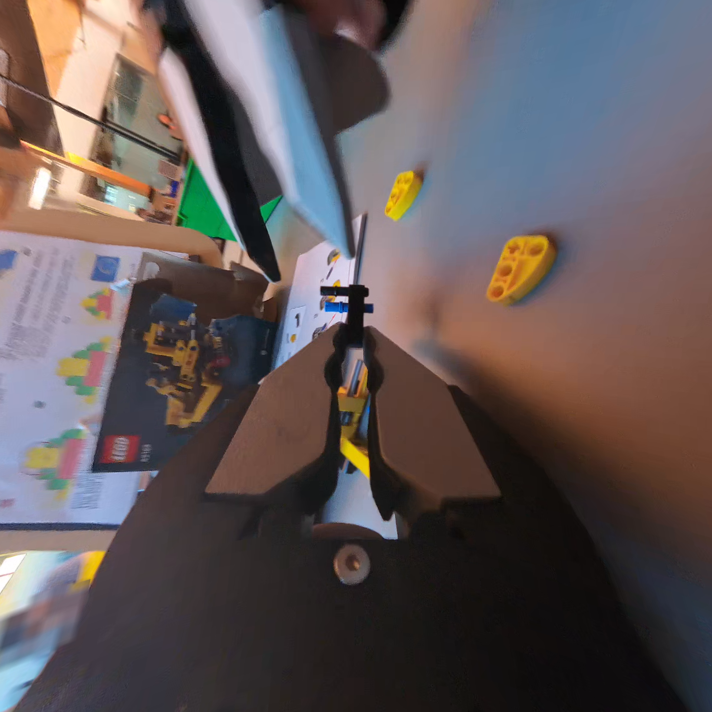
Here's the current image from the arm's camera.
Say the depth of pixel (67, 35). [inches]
171.1 inches
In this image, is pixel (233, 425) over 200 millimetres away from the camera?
No
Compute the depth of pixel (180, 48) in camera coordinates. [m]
0.121 metres
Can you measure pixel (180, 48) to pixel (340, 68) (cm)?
7.2 centimetres
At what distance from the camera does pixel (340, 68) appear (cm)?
10.3 centimetres
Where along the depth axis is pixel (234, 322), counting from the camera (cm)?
27.2 centimetres
